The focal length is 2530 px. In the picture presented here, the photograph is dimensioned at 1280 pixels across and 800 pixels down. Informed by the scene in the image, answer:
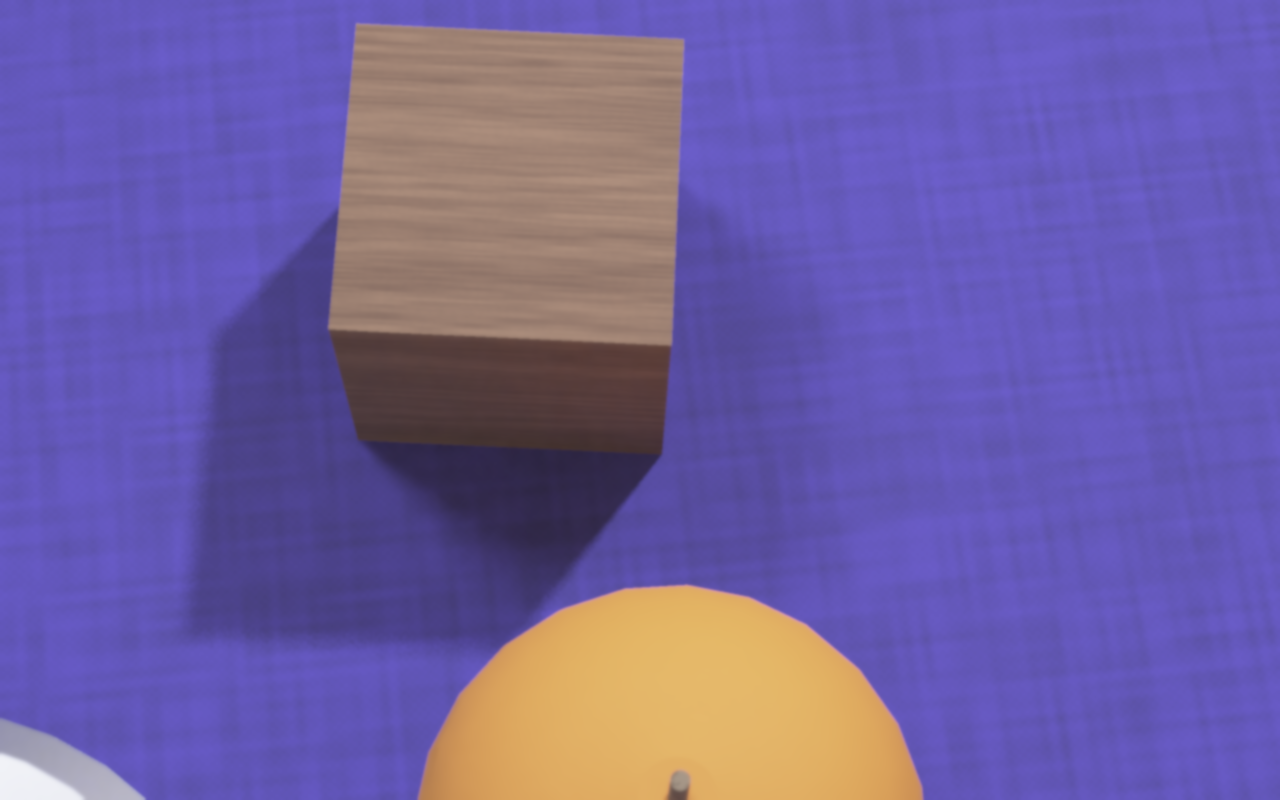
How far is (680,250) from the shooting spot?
40.3cm

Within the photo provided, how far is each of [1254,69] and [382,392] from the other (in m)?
0.15

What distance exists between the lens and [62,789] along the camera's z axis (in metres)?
0.26

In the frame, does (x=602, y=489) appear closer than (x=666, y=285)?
No

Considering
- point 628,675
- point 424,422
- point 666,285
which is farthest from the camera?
point 424,422

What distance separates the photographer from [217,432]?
15.39 inches

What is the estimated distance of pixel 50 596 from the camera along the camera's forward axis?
0.38 meters

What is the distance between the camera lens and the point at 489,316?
0.35m

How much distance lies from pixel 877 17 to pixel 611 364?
9.6 centimetres

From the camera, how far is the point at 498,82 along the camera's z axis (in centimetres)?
36.0

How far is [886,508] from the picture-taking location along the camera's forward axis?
389 millimetres

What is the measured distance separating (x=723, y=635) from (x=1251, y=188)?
0.452 feet

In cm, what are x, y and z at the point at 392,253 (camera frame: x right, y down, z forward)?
(-3.4, -2.0, 35.0)

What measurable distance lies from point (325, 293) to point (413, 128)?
5.0 centimetres

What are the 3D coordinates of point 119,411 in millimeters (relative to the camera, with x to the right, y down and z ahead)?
(-80, 2, 392)

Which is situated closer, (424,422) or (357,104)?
(357,104)

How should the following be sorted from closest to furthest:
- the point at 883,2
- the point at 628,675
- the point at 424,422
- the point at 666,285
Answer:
the point at 628,675, the point at 666,285, the point at 424,422, the point at 883,2

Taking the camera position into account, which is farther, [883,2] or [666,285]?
[883,2]

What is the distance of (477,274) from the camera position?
350mm

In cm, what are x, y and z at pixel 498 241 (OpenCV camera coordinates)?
(-2.0, -2.2, 35.1)

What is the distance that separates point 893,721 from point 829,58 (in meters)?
0.13

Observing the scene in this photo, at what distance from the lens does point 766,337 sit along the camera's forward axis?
0.40m

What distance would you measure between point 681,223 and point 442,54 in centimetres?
5.9
